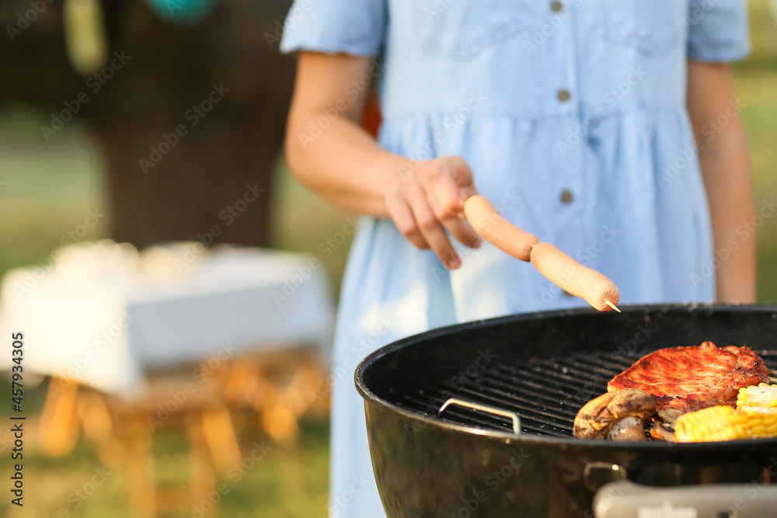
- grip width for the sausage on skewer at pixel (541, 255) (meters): 0.03
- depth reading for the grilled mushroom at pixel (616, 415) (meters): 1.21
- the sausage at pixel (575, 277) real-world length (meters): 0.11
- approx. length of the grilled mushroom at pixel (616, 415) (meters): 0.08
